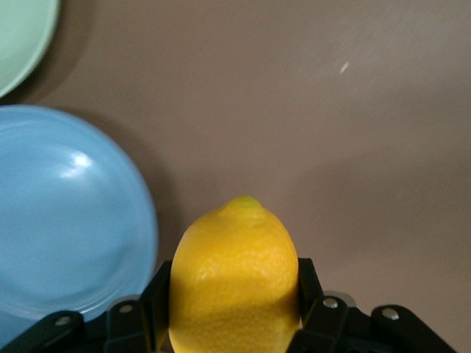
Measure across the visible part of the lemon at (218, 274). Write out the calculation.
Real size ≈ 5.4 cm
Opposite edges: (170, 274), (298, 274)
Apparent size = 298 − 170 = 128 px
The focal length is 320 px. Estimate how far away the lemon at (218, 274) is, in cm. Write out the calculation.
Distance from the camera = focal length × real size / apparent size = 320 × 5.4 / 128 = 13.5 cm
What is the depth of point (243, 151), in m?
0.261
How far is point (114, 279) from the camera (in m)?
0.257
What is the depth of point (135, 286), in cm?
24.6
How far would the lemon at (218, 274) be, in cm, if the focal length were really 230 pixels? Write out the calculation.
Distance from the camera = focal length × real size / apparent size = 230 × 5.4 / 128 = 9.7 cm
